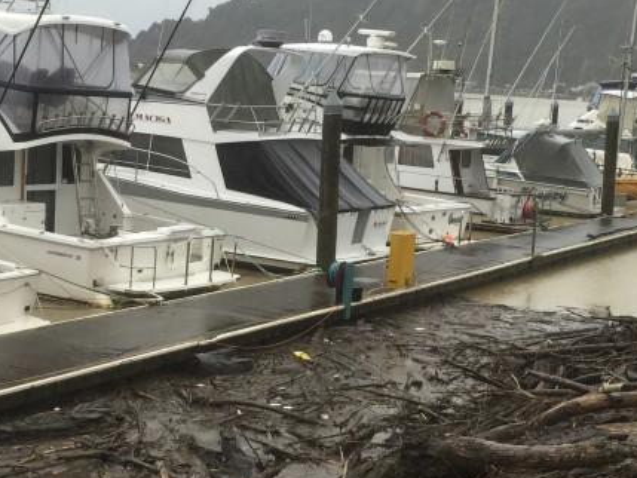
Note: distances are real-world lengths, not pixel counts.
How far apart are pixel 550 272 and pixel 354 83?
5525 millimetres

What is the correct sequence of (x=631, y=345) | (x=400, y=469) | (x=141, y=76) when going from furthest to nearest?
(x=141, y=76)
(x=631, y=345)
(x=400, y=469)

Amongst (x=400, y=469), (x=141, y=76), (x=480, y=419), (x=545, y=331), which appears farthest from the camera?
(x=141, y=76)

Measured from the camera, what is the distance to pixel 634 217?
93.3ft

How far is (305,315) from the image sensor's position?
45.4ft

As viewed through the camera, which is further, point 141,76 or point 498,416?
point 141,76

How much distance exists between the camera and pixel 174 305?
14292 millimetres

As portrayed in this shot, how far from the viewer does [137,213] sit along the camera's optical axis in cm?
1952

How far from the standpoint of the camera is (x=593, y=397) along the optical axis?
30.3 ft

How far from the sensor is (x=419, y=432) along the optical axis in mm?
8737

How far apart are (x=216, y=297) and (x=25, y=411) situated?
16.6ft

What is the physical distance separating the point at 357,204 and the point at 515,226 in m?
9.74

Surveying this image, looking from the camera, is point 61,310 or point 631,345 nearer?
point 631,345

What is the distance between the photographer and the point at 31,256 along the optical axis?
52.4 ft

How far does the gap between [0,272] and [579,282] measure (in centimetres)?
1074

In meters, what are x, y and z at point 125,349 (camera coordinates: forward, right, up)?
(11.65, -1.93, -1.11)

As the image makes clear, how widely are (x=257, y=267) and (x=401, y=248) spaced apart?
12.5ft

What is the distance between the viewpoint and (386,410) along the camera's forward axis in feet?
34.2

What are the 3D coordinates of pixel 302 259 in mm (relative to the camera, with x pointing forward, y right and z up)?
(18919, -268, -325)

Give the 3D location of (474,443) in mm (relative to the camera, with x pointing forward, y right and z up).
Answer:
(7648, 1019, -1336)

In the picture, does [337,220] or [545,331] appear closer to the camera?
[545,331]

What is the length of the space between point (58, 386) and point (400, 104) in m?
13.6

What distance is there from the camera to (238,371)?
11674mm
